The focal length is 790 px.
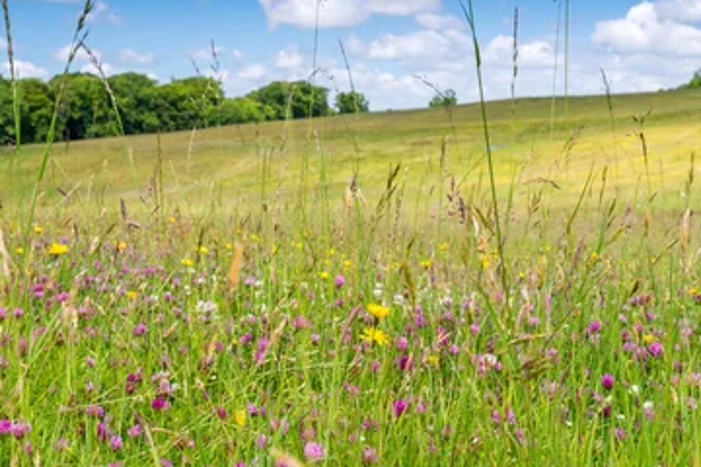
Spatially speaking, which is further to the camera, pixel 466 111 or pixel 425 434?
pixel 466 111

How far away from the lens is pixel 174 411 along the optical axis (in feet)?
8.72

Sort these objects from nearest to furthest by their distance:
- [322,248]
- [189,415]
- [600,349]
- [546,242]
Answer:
[189,415] → [600,349] → [546,242] → [322,248]

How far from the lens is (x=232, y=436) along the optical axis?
7.05 ft

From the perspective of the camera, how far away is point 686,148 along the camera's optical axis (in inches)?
1331

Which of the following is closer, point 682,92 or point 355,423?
point 355,423

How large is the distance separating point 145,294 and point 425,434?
2.26 m

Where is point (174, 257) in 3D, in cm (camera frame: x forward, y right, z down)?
(489, -106, 14)

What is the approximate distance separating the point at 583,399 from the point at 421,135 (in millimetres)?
51436

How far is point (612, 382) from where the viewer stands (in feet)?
9.10

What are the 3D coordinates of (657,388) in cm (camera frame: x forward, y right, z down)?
(269, 106, 53)

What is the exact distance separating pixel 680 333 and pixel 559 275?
64cm

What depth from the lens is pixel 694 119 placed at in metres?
47.7

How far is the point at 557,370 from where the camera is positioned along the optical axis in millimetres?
2745

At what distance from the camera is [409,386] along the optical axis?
260cm

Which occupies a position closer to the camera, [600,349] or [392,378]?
[392,378]

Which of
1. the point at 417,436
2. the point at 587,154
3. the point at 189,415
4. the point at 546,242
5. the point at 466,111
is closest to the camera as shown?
the point at 417,436

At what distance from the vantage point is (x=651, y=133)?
41.3 meters

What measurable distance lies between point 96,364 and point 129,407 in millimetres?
316

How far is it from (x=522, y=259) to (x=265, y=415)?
3.87 metres

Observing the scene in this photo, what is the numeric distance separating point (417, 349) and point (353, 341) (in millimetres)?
503

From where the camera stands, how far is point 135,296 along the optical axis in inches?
134

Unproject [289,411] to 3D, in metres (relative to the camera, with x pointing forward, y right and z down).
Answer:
(2.33, -0.17, 0.51)
